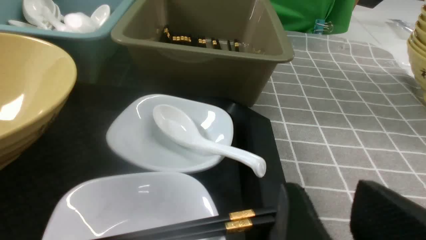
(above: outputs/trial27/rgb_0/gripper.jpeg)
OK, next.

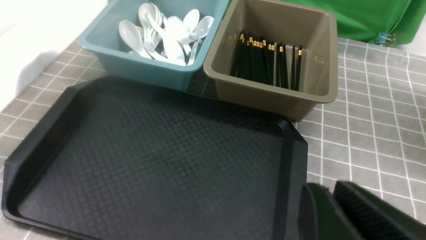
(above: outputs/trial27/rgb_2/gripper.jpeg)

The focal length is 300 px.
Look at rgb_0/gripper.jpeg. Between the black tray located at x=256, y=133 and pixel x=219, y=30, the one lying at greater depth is pixel x=219, y=30.
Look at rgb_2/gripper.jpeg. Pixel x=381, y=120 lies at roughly 56.5 centimeters from the camera.
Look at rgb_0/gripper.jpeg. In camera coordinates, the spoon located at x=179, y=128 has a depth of 35.7 centimeters.
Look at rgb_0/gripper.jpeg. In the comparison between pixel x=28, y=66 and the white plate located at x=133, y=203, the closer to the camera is the white plate located at x=133, y=203.
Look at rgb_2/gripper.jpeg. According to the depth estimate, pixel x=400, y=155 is 51.2 centimeters from the camera.
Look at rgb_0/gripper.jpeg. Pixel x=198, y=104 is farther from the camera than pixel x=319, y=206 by 7.6 centimeters.
